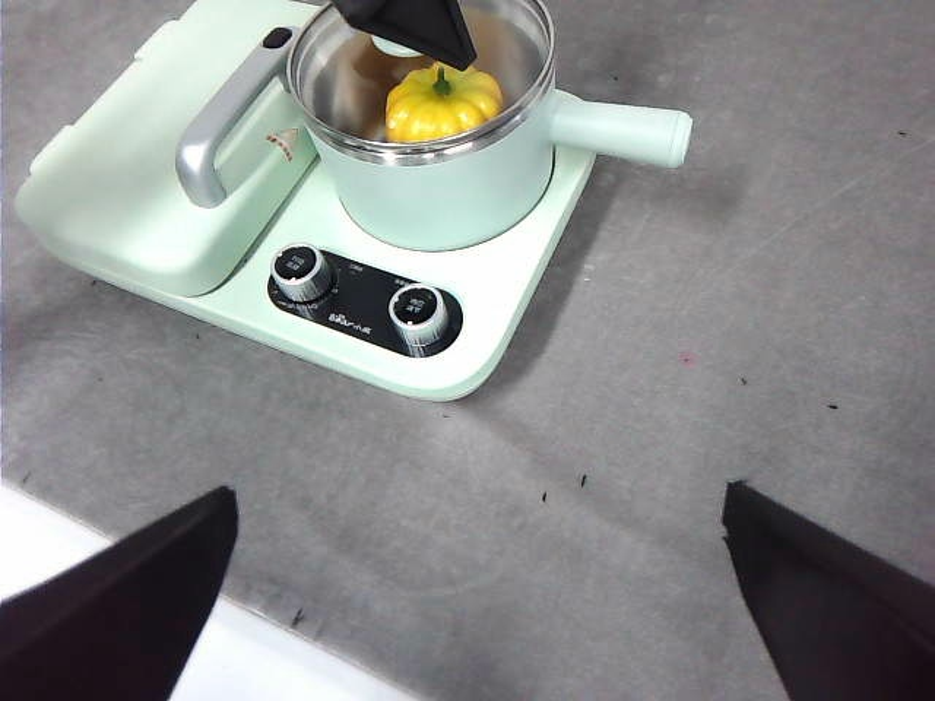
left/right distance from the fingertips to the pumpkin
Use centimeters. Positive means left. 2.4
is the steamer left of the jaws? Yes
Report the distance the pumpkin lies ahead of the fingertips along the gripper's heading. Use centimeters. 34.4
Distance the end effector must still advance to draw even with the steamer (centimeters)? 28.7
